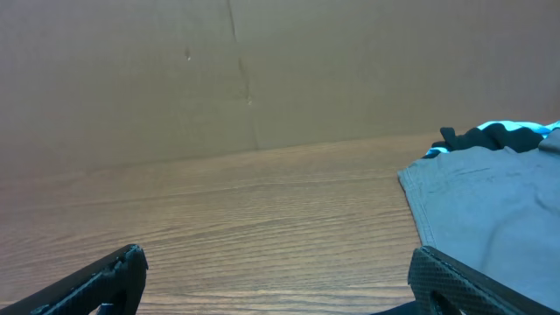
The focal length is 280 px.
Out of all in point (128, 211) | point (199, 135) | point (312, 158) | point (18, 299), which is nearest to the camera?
point (18, 299)

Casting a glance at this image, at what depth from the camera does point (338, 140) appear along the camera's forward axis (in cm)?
62.9

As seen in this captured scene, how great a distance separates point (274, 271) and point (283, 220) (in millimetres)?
92

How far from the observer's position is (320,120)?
61.0 cm

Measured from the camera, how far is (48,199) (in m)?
0.593

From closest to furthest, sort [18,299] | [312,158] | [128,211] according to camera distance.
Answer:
[18,299], [128,211], [312,158]

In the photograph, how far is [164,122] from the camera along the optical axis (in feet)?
2.084

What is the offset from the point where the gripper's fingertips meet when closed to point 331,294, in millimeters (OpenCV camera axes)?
(55, 107, 196)

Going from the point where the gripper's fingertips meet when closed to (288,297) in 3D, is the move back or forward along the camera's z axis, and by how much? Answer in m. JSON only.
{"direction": "forward", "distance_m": 0.200}

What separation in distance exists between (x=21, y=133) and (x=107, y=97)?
256 mm

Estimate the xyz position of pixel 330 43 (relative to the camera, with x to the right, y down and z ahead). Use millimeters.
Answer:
(100, -215, 538)

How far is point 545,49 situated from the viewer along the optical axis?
52.0cm

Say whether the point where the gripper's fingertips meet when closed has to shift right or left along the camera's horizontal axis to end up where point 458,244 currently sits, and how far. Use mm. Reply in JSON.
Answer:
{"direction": "right", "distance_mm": 198}

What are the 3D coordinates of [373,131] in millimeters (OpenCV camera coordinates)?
(207, -53, 614)

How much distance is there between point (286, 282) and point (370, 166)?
27.9cm

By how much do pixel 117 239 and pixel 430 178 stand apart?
478mm

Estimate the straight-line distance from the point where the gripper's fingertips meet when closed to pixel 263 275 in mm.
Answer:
254

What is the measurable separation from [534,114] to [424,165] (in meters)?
0.342

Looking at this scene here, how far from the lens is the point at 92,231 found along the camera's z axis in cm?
46.0

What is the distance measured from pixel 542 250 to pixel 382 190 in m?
0.196

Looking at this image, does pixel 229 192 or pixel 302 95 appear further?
pixel 302 95

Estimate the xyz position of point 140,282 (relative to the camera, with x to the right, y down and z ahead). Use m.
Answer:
(-0.045, 0.041, 0.092)

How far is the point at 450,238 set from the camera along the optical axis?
0.318 meters

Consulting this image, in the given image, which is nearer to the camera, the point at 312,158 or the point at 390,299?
the point at 390,299

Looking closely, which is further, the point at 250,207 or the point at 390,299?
the point at 250,207

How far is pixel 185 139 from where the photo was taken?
2.135 ft

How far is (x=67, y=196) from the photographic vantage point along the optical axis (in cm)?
59.2
